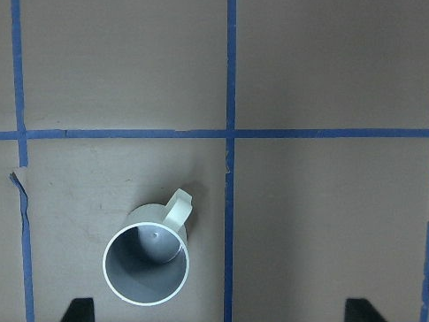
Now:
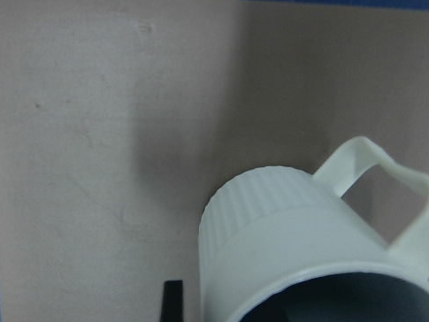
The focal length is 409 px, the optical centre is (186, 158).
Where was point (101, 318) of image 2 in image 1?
[79, 282]
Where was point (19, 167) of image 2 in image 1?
[43, 210]
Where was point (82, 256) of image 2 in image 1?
[70, 250]
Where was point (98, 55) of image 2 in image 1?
[75, 162]
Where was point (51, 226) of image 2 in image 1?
[56, 236]
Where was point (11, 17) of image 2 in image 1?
[41, 149]
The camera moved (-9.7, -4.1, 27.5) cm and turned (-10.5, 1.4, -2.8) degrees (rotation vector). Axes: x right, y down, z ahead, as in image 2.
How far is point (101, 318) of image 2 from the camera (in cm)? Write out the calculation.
Same point in image 1: (79, 282)
Lens distortion: small
Without the rotation = (79, 282) rotated by (10.5, -1.4, 2.8) degrees = (68, 199)
Parallax in y = 199 - 318 = -119 px
Pixels from centre = 199 - 158 = 41 px
Depth = (focal length · move down - pixels from centre · move ahead) / parallax = (409 · (-4.1) - 41 · 27.5) / (-119) = (-1676.9 - 1127.5) / (-119) = -2804.4 / (-119) = 23.6 cm
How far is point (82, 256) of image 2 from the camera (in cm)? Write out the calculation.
Same point in image 1: (70, 250)
Lens distortion: small
Without the rotation = (70, 250) rotated by (10.5, -1.4, 2.8) degrees = (59, 168)
Parallax in y = 168 - 256 = -88 px
Pixels from centre = 168 - 158 = 10 px
Depth = (focal length · move down - pixels from centre · move ahead) / parallax = (409 · (-4.1) - 10 · 27.5) / (-88) = (-1676.9 - 275) / (-88) = -1951.9 / (-88) = 22.2 cm
